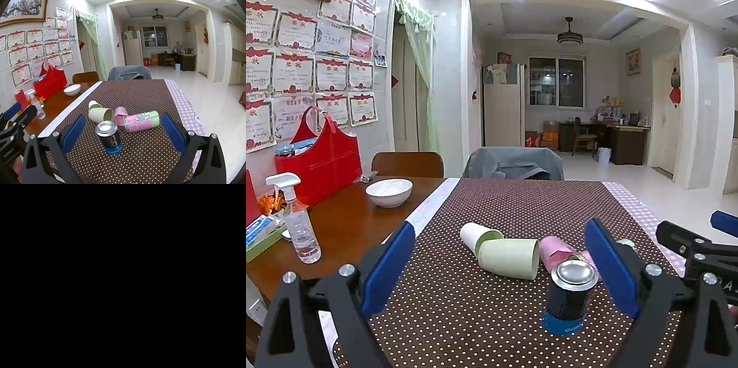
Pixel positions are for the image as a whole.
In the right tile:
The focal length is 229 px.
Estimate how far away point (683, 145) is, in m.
2.535
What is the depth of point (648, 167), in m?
3.561
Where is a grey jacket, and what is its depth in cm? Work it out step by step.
Location: (515, 167)
Opposite edges: (467, 162), (563, 163)
Size in pixels = sqrt((563 - 467)^2 + (163 - 162)^2) = 96 px
True size ≈ 50.1 cm
Distance from the camera = focal length * true size / size in pixels = 229 * 50.1 / 96 = 119.5 cm
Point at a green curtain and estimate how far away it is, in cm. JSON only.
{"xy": [422, 60], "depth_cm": 206.8}
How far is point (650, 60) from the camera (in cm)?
319.7
